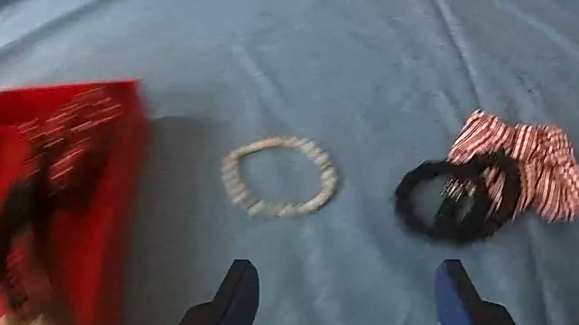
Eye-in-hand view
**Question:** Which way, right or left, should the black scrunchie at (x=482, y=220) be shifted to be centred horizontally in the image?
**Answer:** Left

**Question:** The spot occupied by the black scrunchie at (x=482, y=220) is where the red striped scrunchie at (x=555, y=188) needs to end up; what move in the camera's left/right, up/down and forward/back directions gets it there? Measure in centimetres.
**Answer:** 5.3 centimeters to the left / 1.6 centimeters down / 1.2 centimeters back

